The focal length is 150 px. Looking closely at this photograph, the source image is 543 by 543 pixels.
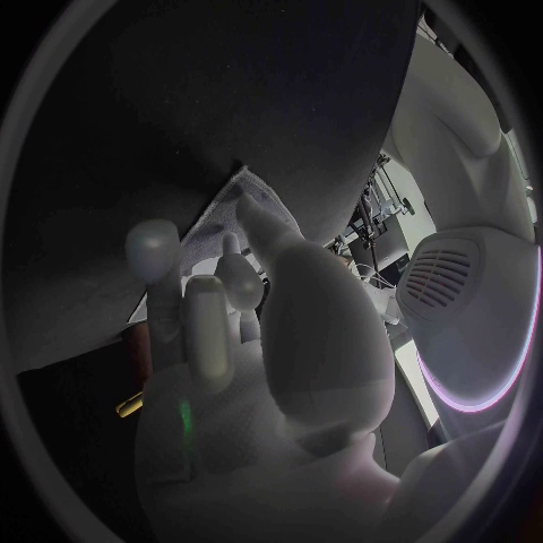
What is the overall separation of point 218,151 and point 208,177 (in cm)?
1.6

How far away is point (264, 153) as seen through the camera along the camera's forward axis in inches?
3.46

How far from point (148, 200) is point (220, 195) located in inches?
1.84

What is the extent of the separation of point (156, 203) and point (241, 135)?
60mm

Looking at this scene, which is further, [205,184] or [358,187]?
[358,187]

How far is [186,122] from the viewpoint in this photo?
4.9 cm

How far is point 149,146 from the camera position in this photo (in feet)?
0.154

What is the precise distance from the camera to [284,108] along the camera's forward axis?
6.4 cm

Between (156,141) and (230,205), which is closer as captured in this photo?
(156,141)

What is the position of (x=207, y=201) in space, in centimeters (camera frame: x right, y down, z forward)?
(-4.3, -4.0, 10.1)

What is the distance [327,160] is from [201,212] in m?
0.118

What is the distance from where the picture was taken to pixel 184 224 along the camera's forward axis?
10.8 cm

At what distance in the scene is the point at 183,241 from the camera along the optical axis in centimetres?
12.1

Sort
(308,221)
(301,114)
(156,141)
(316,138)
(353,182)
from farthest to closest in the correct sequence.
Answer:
(308,221) > (353,182) > (316,138) > (301,114) > (156,141)

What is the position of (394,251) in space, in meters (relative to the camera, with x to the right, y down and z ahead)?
(1.058, -0.128, 1.003)

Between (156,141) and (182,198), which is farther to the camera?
(182,198)

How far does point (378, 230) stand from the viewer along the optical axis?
1.068m

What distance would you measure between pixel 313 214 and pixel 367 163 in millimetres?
111

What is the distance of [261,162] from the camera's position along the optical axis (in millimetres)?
94

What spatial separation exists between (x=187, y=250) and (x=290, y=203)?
121 millimetres

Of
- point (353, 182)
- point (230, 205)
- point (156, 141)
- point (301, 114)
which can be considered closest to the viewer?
point (156, 141)

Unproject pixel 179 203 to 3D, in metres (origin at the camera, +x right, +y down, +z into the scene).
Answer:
(-0.058, -0.036, 0.087)

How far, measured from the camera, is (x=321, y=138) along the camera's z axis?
0.095 m
